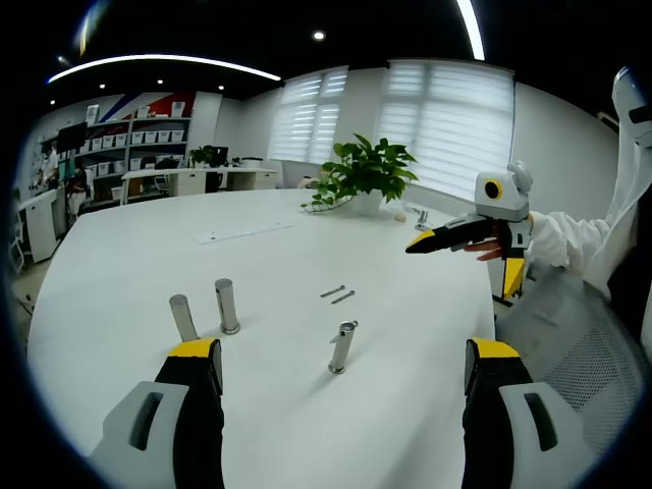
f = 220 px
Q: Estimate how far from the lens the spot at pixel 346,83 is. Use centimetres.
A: Approx. 255.8 centimetres.
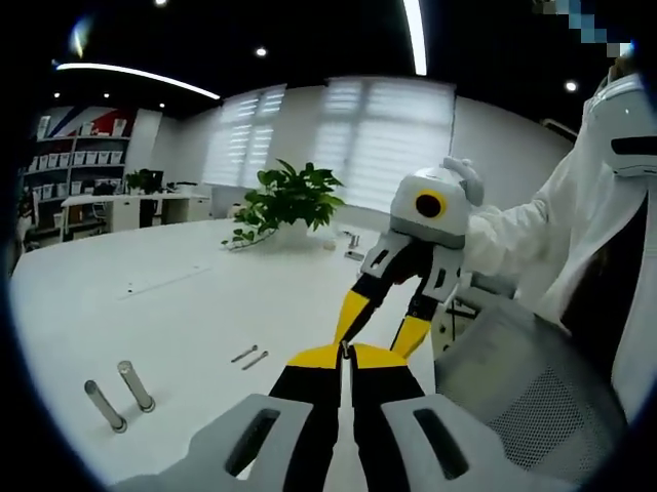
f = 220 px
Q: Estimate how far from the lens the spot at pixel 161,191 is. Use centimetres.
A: Approx. 244.3 centimetres.
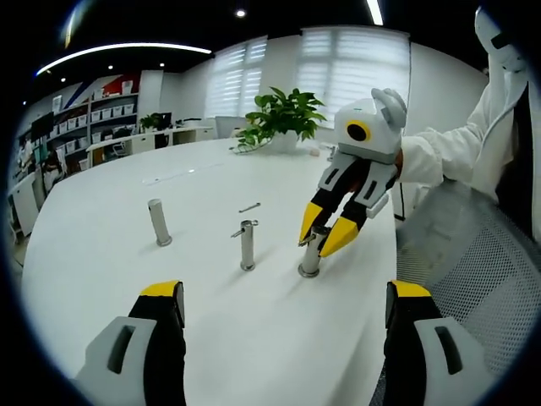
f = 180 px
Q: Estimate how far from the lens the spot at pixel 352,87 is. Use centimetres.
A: Approx. 190.4 centimetres.
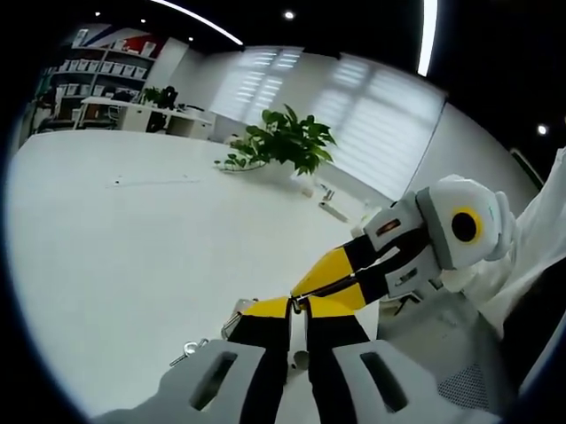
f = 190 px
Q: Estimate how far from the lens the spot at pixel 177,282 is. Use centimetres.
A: Approx. 20.6 centimetres.
